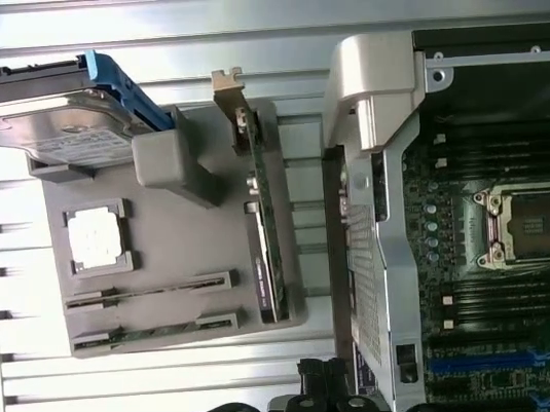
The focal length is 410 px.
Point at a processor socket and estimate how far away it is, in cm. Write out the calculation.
Pixel: (534, 218)
Edges: (529, 183), (535, 267)
Size in the image = √((535 − 529)² + (267 − 183)²) = 84 px
Actual size ≈ 7.5 cm
Distance = focal length × actual size / size in the image = 410 × 7.5 / 84 = 36.6 cm
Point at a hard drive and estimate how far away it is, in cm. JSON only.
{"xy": [76, 112], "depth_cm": 22.9}
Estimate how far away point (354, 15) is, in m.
0.366
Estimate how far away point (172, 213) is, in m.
0.359
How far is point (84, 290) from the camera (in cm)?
35.8
